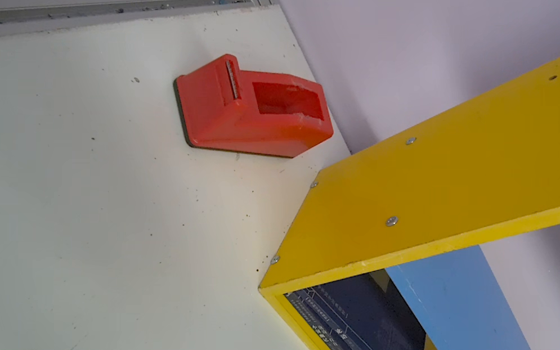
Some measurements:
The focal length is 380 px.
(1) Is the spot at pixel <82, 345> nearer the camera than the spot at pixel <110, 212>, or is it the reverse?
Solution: spot at pixel <82, 345>
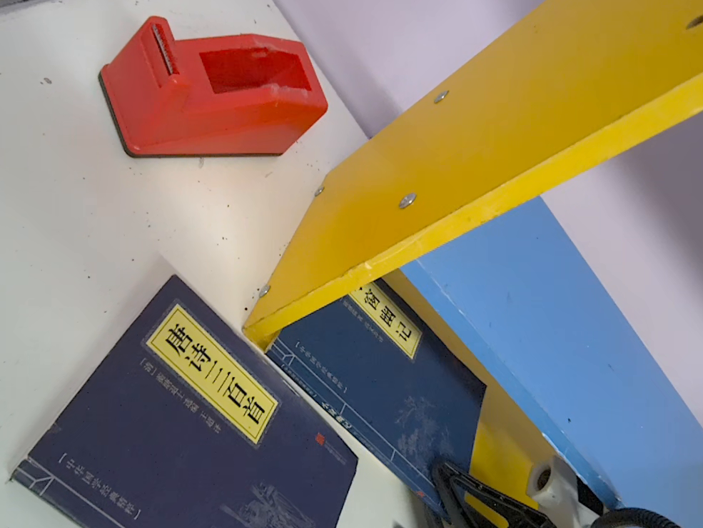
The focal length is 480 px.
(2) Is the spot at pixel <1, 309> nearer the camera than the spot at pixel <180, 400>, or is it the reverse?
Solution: spot at pixel <1, 309>
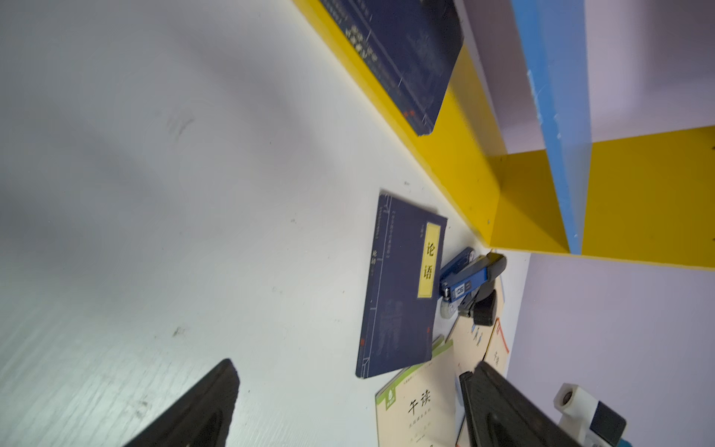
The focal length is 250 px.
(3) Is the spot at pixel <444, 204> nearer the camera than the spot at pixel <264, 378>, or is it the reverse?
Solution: spot at pixel <264, 378>
